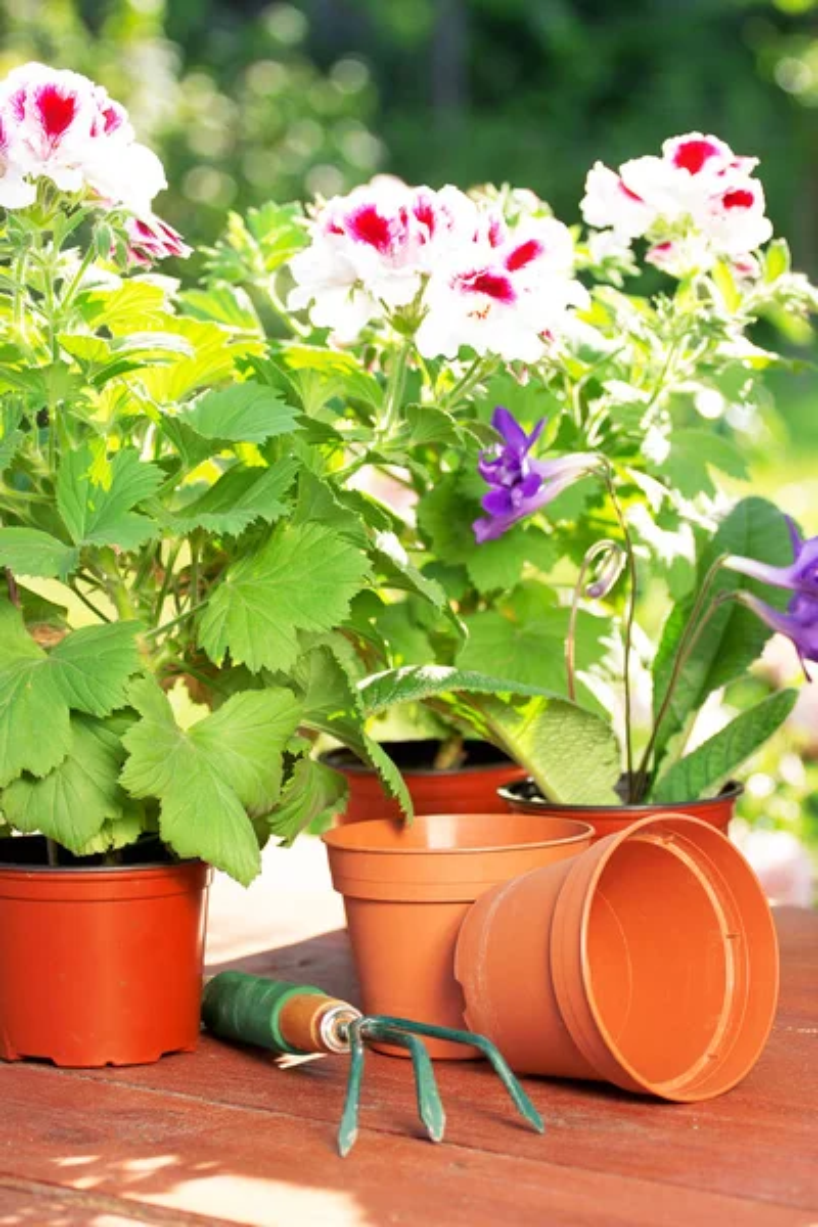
> What distance separates the garden hand tool from the camera, in inches? Answer in JSON.
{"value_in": 45.2}
> What distance separates the plant stem at (628, 632) from the camera, in inches? Answer in JSON.
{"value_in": 50.7}
> What distance separates the geranium flower cluster at (438, 270) from the camera, in inches? Answer in JSON.
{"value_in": 46.9}
> What distance separates the terracotta pot rim at (722, 925) from the camera, in inches? Answer in JSON.
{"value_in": 45.3}
> What distance separates the orange plastic flower pot at (628, 962) from the camera, in inches? Answer in JSON.
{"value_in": 46.1}
> What gripper opening do I need for the terracotta pot rim at (722, 925), in inches? Answer in JSON.
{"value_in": 4.6}
